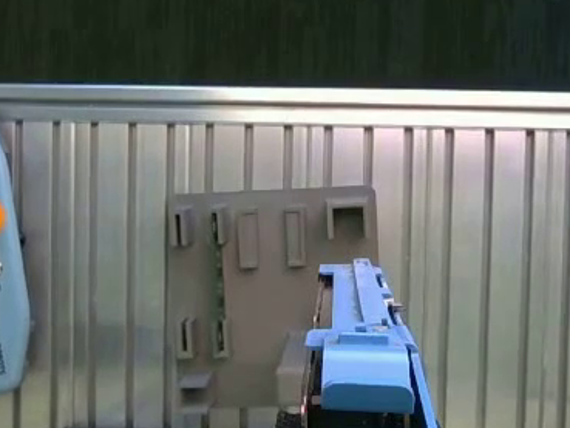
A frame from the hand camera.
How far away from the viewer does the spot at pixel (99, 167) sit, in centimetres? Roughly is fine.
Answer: ~63 cm.
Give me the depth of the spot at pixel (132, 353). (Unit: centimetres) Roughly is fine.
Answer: ~64 cm.
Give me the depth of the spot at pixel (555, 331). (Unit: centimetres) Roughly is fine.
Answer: ~60 cm.
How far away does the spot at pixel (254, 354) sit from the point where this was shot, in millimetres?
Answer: ~620 mm.
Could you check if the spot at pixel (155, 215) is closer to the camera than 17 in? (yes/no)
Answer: No.
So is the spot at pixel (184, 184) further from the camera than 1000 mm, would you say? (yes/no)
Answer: No.
